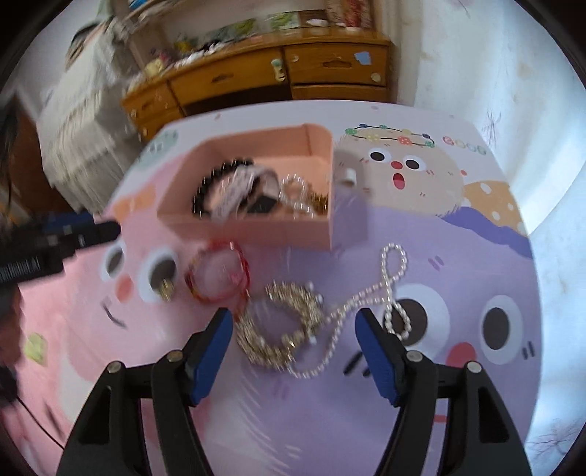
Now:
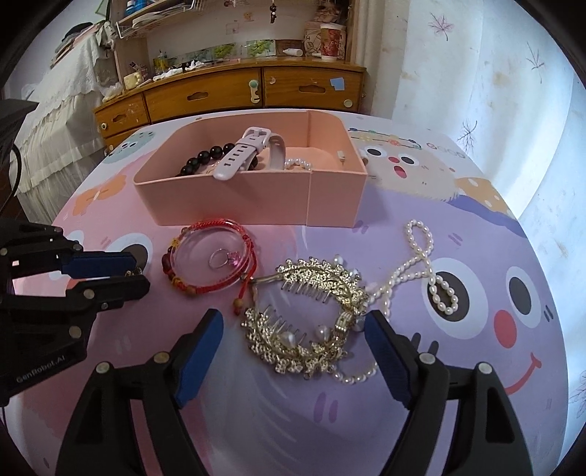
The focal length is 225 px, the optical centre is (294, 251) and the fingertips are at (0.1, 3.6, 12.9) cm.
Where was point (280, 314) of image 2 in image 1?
[261, 321]
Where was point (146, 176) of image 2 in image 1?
[167, 208]
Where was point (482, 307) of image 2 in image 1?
[440, 337]
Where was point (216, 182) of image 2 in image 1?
[215, 224]
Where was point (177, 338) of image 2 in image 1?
[189, 336]
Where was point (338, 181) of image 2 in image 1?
[306, 224]
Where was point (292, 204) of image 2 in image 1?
[276, 236]
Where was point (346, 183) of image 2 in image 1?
[314, 226]
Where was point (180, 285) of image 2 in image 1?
[197, 296]
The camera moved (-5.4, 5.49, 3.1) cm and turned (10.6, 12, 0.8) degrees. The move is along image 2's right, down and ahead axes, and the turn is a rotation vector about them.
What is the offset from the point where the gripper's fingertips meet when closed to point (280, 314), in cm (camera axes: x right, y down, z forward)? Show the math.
Same point in image 1: (261, 321)
Lens distortion: small
With the camera's turn undone = (261, 321) rotated by (-10.6, -12, -0.8) degrees = (207, 377)
Disparity in x = 207 - 280 = -73 px
Pixels from centre = 207 - 294 = -87 px
Depth = (focal length · move right - pixels from centre · move ahead) / disparity = (225 · (-5.4) - (-87) · 3.1) / (-73) = (-1215 - (-269.7)) / (-73) = -945.3 / (-73) = 12.9 cm
Right of the camera = (x - centre x) · depth / focal length = (280 - 294) · 12.9 / 225 = -0.8 cm
Down from the camera = (y - centre y) · depth / focal length = (314 - 251) · 12.9 / 225 = 3.6 cm
From the fingertips = (right, down, depth) - fingertips = (-0.8, 3.6, 12.9) - (0.1, 3.6, 12.9) = (-0.9, 0.0, 0.0) cm
Between the fingers? yes
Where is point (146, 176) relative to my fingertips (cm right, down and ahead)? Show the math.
Same point in image 1: (167, 208)
Lens distortion: too large to triangulate
Depth ≈ 15.4 cm
Right of the camera ≈ -12.7 cm
Down from the camera ≈ -6.5 cm
From the fingertips = (right, down, depth) - fingertips = (-12.7, -6.5, 15.4) - (0.1, 3.6, 12.9) = (-12.8, -10.1, 2.5) cm
Between the fingers? no
